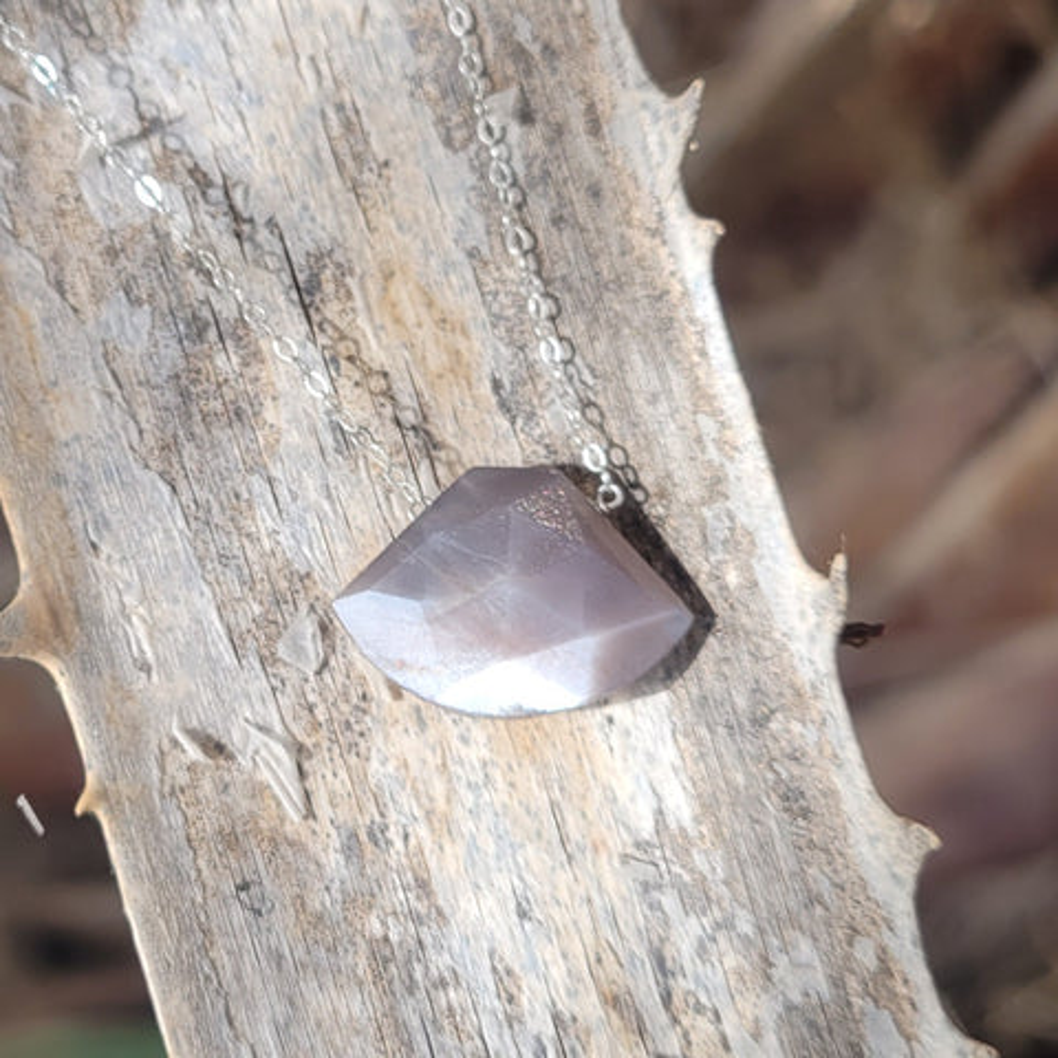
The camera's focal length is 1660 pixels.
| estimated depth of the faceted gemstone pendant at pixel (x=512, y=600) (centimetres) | 10.5 |
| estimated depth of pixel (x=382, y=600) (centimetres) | 10.6 |
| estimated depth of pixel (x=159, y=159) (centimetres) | 11.1 |
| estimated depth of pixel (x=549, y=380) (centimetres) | 10.8 |
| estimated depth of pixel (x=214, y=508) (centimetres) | 11.1 |
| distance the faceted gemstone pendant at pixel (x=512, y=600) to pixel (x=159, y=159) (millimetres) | 38 |
